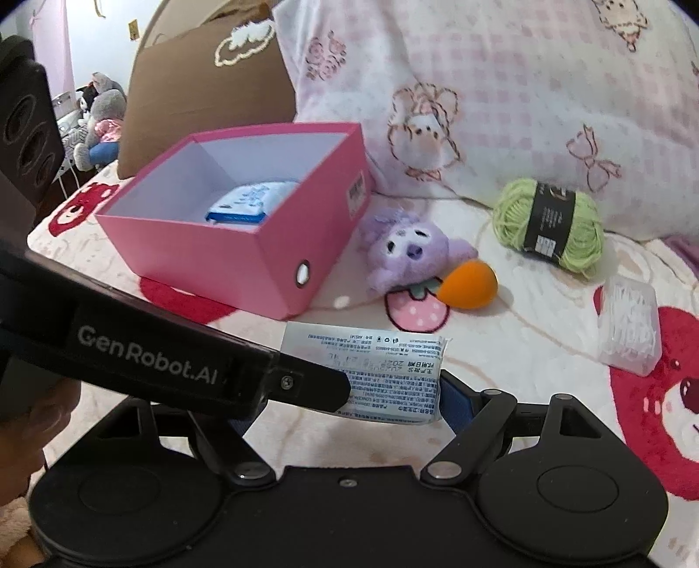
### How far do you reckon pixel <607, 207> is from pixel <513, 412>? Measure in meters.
Approximately 0.35 m.

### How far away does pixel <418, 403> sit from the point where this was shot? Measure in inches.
Approximately 5 in.

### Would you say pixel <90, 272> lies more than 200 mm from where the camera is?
Yes.

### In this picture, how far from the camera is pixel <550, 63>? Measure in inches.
Approximately 10 in.

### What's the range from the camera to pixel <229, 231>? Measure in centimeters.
Approximately 22 cm.

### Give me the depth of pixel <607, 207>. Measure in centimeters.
Approximately 28 cm.

